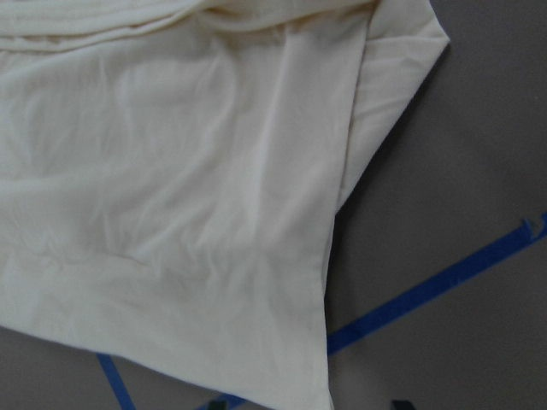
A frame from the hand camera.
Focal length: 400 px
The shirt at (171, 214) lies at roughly 25 cm from the camera.
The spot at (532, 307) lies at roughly 20 cm from the camera.
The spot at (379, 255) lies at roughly 22 cm from the camera.
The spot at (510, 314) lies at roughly 20 cm from the camera.
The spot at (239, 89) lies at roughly 24 cm from the camera.
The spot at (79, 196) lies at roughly 27 cm from the camera.
